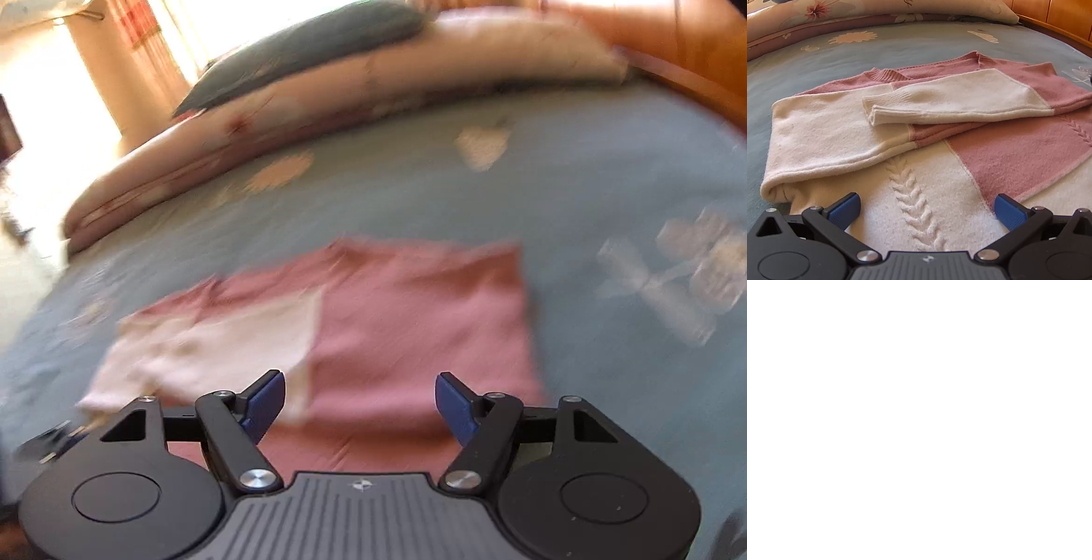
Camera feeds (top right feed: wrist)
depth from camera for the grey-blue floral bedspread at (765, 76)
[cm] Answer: 35.2
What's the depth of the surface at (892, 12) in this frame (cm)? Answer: 63.8
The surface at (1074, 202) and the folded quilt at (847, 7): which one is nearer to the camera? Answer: surface at (1074, 202)
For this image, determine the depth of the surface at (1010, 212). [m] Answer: 0.112
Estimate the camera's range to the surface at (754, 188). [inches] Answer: 5.6
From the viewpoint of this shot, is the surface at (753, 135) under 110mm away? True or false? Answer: false
